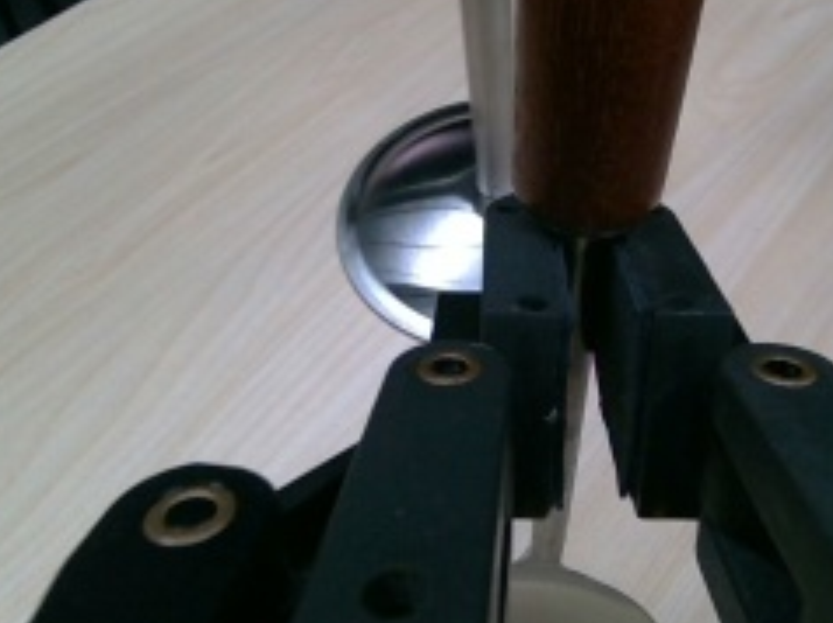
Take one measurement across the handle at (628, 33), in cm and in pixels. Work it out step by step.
Real size ≈ 1.8 cm
Opposite edges: (520, 32), (695, 35)
Size in pixels = √((695 − 520)² + (35 − 32)²) = 175 px
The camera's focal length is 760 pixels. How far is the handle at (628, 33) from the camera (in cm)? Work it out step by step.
Distance = focal length × real size / size in pixels = 760 × 1.8 / 175 = 7.8 cm
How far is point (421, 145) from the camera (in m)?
0.368
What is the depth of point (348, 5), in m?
0.448
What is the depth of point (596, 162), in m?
0.087
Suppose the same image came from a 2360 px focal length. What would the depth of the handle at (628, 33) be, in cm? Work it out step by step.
Distance = focal length × real size / size in pixels = 2360 × 1.8 / 175 = 24.3 cm
